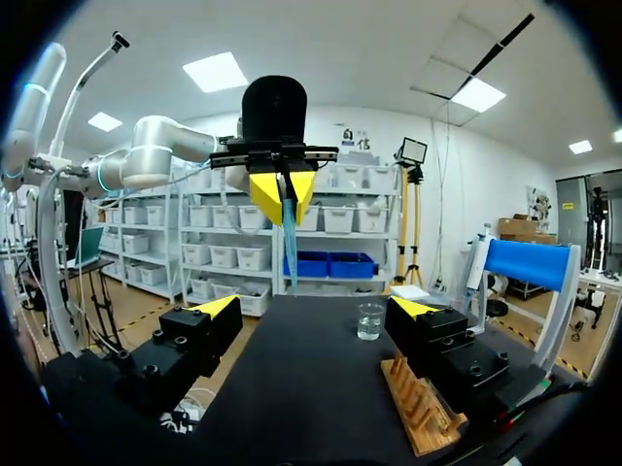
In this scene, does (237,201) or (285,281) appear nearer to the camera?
(285,281)

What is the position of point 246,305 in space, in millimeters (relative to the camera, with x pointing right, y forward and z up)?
(-669, 1816, -764)

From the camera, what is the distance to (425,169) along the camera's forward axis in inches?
93.55

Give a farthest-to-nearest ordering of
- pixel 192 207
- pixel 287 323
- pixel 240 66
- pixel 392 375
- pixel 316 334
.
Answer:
pixel 192 207
pixel 240 66
pixel 287 323
pixel 316 334
pixel 392 375

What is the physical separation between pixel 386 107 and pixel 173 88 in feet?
9.235

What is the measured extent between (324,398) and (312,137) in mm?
2602

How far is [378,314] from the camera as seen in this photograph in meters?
0.445

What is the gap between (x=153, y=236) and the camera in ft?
8.257

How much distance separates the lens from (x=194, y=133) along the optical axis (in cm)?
46.3

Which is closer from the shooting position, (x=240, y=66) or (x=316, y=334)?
(x=316, y=334)

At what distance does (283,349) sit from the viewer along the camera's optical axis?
417 mm

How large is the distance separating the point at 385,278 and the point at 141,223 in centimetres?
322.0

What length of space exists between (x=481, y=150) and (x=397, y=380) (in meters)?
3.619

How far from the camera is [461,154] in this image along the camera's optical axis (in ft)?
7.730

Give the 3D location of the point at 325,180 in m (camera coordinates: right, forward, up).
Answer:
(0.094, 1.912, 0.444)

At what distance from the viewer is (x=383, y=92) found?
2008mm

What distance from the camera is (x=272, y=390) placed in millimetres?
271
